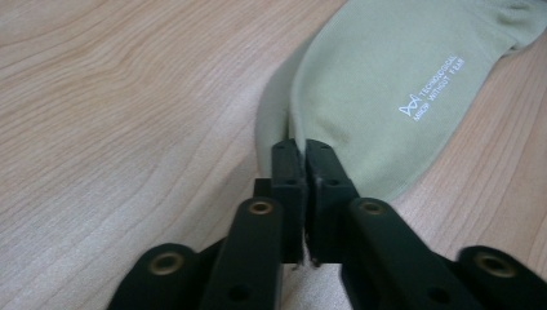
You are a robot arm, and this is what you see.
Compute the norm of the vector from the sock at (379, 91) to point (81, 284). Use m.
0.137m
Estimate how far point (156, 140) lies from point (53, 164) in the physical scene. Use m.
0.039m
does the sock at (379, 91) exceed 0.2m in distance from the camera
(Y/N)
N
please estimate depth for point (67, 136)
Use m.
0.112m
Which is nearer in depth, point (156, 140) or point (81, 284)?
Point (81, 284)
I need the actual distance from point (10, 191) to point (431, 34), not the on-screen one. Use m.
0.197m
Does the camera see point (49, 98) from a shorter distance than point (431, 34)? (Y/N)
Y
